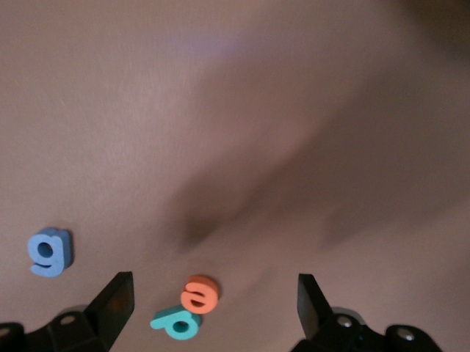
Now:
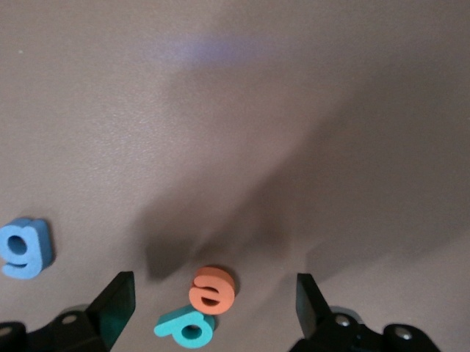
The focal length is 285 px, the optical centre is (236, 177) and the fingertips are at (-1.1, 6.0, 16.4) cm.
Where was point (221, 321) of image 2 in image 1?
[206, 318]
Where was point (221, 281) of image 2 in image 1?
[208, 288]
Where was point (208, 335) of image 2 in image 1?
[194, 329]
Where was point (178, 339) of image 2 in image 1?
[169, 332]
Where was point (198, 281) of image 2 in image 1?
[189, 287]
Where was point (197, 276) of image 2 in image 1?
[188, 283]
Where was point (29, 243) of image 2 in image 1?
[54, 249]
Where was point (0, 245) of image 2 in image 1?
[31, 249]
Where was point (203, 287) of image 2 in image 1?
[192, 291]
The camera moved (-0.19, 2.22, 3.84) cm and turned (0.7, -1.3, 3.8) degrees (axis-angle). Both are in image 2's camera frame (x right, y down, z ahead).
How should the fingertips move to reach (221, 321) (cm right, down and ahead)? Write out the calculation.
In image 1: (206, 318)
Lens distortion: small
Corrected for the turn = (206, 318) rotated by (-0.7, 1.3, -3.8) degrees = (222, 324)
Shift in y = 324 - 321 = 3 px, too small to triangulate
Depth by eye ≈ 16.8 cm
Right of the camera = (x - centre x) × depth / focal length = (221 - 236) × 16.8 / 285 = -0.9 cm
Down from the camera = (y - centre y) × depth / focal length = (321 - 177) × 16.8 / 285 = 8.5 cm
Offset = (right, down, depth) - fingertips = (-0.9, 8.5, 16.8) - (-1.1, 6.0, 16.4) = (0.2, 2.5, 0.4) cm
If I closed now, would that point be between the fingertips? no
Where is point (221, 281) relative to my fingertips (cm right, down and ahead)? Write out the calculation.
In image 1: (208, 288)
Lens distortion: small
Corrected for the turn = (208, 288) rotated by (-0.7, 1.3, -3.8) degrees = (222, 293)
Shift in y = 293 - 281 = 12 px
Pixels from centre = 293 - 177 = 116 px
Depth = (focal length × move down - pixels from centre × move ahead) / shift = (285 × 2.22 - 116 × 3.84) / 12 = (632.7 - 445.44) / 12 = 187.26 / 12 = 15.6 cm
Right of the camera = (x - centre x) × depth / focal length = (221 - 236) × 15.6 / 285 = -0.8 cm
Down from the camera = (y - centre y) × depth / focal length = (281 - 177) × 15.6 / 285 = 5.7 cm
Offset = (right, down, depth) - fingertips = (-0.8, 5.7, 15.6) - (-1.1, 6.0, 16.4) = (0.3, -0.3, -0.8) cm
If I closed now, would that point be between the fingertips? yes
